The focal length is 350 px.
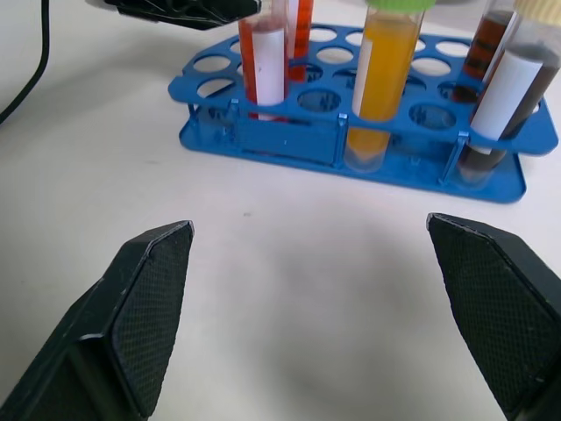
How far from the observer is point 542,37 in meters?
0.159

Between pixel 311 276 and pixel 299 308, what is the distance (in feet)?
0.066

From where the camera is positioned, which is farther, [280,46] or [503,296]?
[280,46]

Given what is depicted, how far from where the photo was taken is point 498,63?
0.586 feet

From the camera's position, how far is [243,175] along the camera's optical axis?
249 mm

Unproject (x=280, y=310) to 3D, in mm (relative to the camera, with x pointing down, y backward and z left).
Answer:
(51, -173, -2)

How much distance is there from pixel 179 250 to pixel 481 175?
0.206m

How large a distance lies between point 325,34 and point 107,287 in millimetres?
311

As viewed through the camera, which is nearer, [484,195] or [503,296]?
[503,296]

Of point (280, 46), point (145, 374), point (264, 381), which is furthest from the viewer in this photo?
point (280, 46)

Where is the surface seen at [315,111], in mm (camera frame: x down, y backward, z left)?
(-66, -237, -26)

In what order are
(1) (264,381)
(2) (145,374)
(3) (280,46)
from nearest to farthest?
(2) (145,374) → (1) (264,381) → (3) (280,46)

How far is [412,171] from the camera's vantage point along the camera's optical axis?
240 mm

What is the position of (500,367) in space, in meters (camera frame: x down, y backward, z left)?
(0.032, -0.069, -0.045)

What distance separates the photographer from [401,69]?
0.190 m

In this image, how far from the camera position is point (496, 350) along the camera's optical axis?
0.070 metres

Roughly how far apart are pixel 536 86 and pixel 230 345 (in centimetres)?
20.0

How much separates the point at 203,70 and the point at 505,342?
0.266m

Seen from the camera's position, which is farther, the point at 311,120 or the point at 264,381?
the point at 311,120

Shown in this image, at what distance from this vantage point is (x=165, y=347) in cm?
7.6

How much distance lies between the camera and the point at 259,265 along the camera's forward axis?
0.631 feet

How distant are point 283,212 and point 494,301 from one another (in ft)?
0.526

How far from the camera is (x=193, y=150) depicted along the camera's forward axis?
0.875 feet
